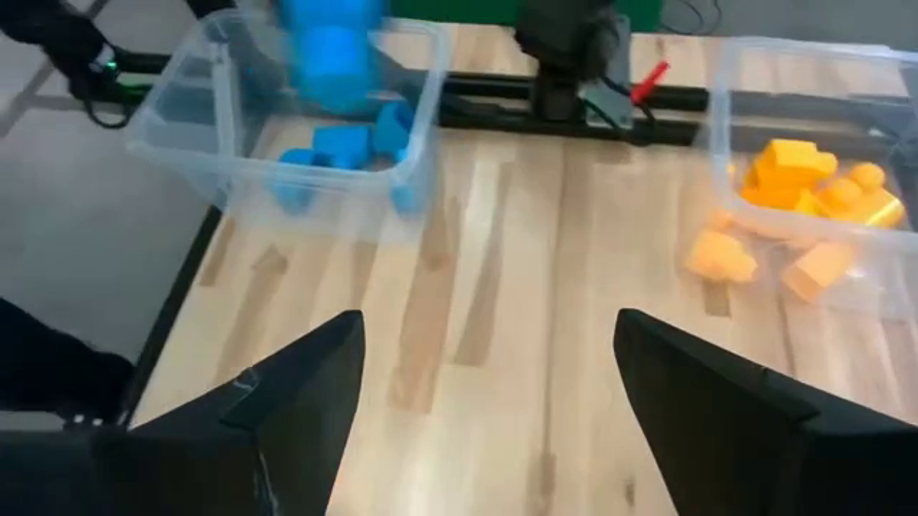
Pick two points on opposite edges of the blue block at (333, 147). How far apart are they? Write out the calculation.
Actual span: about 6.4 cm
Edge pixels: (313, 147), (370, 147)
Apparent span = 370 - 313 = 57 px
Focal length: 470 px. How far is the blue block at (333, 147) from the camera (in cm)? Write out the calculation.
Depth = focal length * actual span / apparent span = 470 * 6.4 / 57 = 52.8 cm
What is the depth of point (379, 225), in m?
0.497
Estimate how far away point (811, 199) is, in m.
0.437
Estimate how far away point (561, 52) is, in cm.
43.8
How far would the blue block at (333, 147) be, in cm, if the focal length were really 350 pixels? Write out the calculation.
Depth = focal length * actual span / apparent span = 350 * 6.4 / 57 = 39.3 cm
